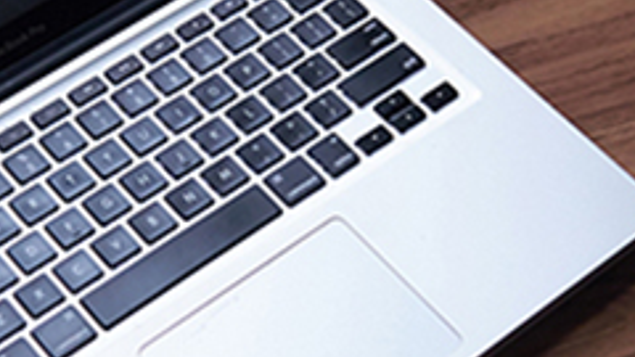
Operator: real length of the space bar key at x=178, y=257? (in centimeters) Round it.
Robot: 9 cm
